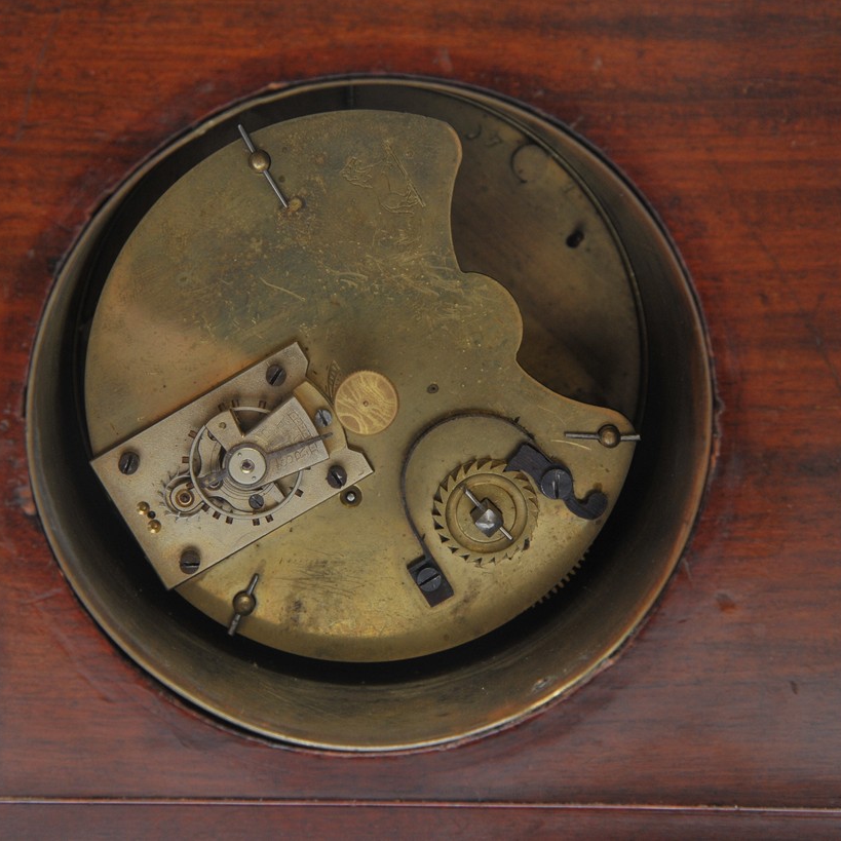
Hey, how wide's the gear wheel at pixel column 486, row 511?
Answer: 0.014 m
Actual length of the steel pin on backplate at pixel column 262, row 166, please.
Answer: 0.012 m
In the real world, how wide is the circular brass rim?
Answer: 0.087 m
